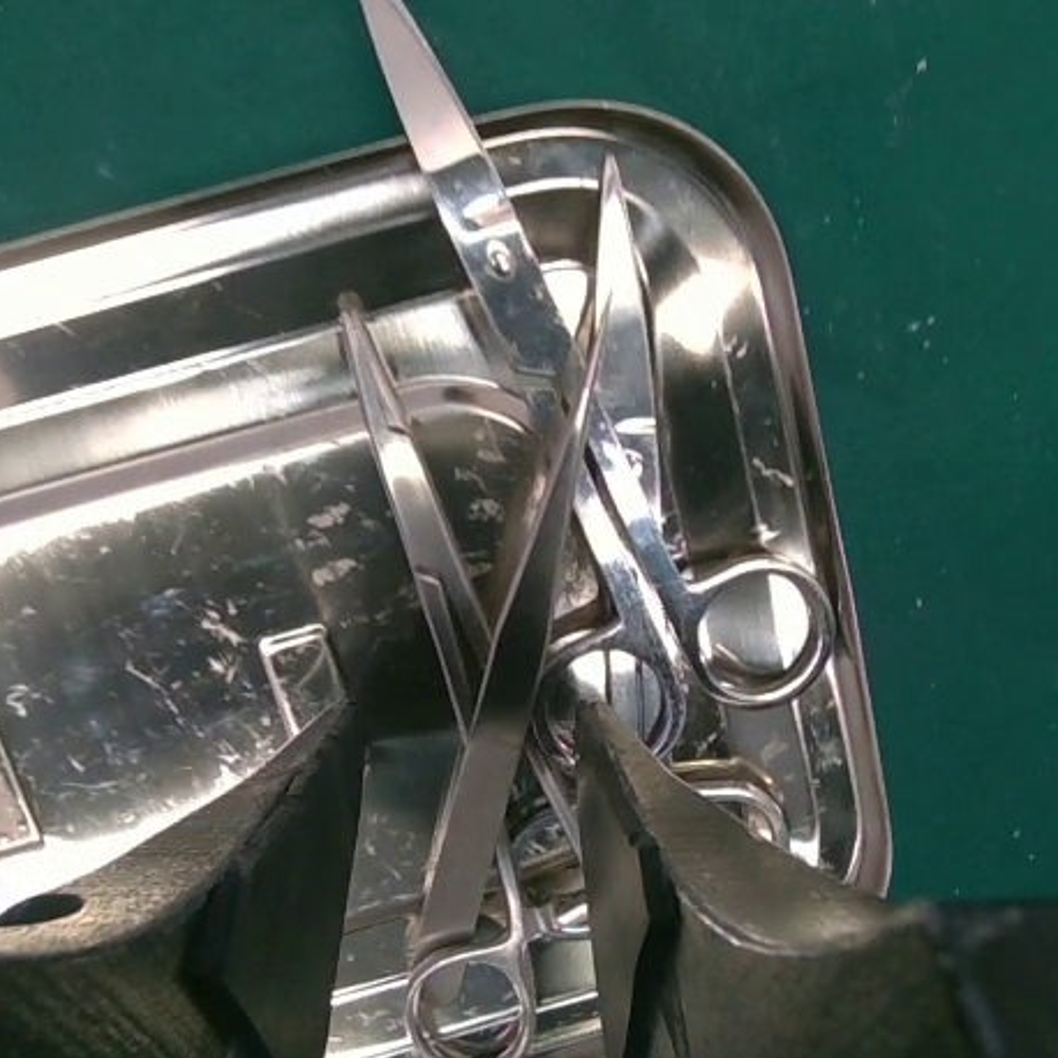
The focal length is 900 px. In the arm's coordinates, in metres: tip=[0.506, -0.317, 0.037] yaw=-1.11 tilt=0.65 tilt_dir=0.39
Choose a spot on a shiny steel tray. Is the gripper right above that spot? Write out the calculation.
Shiny steel tray: at (72, 479)
Where the gripper would land: (470, 704)
Gap right in the picture ≈ -0.065 m
Gap up in the picture ≈ 0.036 m
Picture right, in the arm's axes = (cos(yaw), sin(yaw)) = (cos(-1.11), sin(-1.11)) = (0.445, -0.896)
Picture up, in the arm's axes = (-sin(yaw), cos(yaw)) = (0.896, 0.445)
Move = gap right × picture right + gap up × picture up = -0.065 × (0.445, -0.896) + 0.036 × (0.896, 0.445) = (0.003, 0.074) m
Target = tip + move = (0.506, -0.317) + (0.003, 0.074) = (0.509, -0.243) m
Distance to move = √(0.003² + 0.074²) = 0.074 m
Lined up (within 0.02 m)? 0.074 ≥ 0.02, so no
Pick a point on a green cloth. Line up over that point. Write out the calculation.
Green cloth: at (1001, 185)
Where the gripper would land: (470, 704)
Gap right in the picture ≈ 0.088 m
Gap up in the picture ≈ 0.086 m
Picture right, in the arm's axes = (cos(yaw), sin(yaw)) = (cos(-1.11), sin(-1.11)) = (0.445, -0.896)
Picture up, in the arm's axes = (-sin(yaw), cos(yaw)) = (0.896, 0.445)
Move = gap right × picture right + gap up × picture up = 0.088 × (0.445, -0.896) + 0.086 × (0.896, 0.445) = (0.116, -0.041) m
Target = tip + move = (0.506, -0.317) + (0.116, -0.041) = (0.622, -0.358) m
Distance to move = √(0.116² + (-0.041)²) = 0.123 m
Already lined up (within 0.02 m)? 0.123 ≥ 0.02, so no
